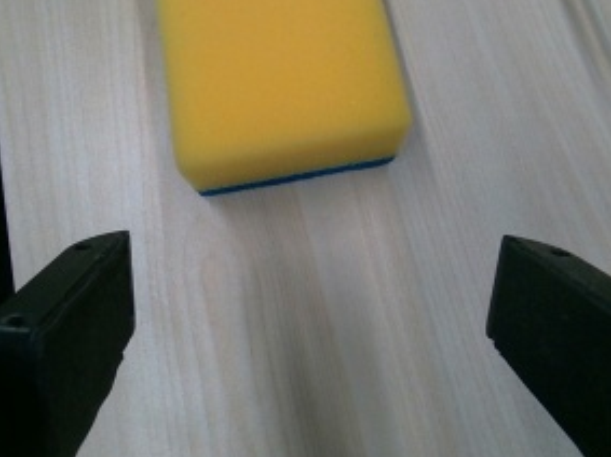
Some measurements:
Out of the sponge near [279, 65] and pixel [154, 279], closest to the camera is the sponge near [279, 65].
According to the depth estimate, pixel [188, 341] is 15.8 cm from the camera.
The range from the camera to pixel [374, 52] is 14.1 cm.
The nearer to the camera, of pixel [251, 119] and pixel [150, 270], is pixel [251, 119].
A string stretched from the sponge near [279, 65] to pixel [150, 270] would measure 8.2 cm.
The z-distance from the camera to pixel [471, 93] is 17.4 cm.
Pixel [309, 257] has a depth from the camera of 16.4 cm.
